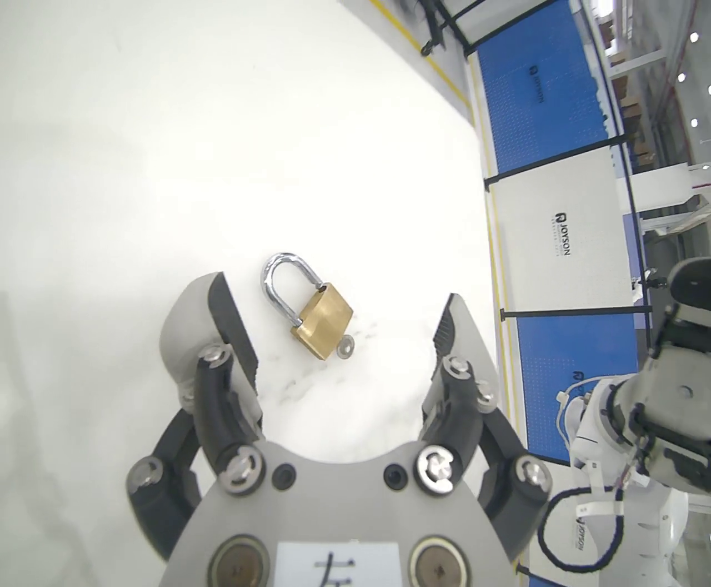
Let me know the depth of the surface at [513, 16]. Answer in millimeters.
2305
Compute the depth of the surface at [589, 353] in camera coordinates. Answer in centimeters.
227.7
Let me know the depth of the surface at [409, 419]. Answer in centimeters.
28.8
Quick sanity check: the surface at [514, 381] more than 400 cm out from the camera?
nope
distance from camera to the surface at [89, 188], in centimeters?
10.7
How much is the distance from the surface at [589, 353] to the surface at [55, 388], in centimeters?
322.1
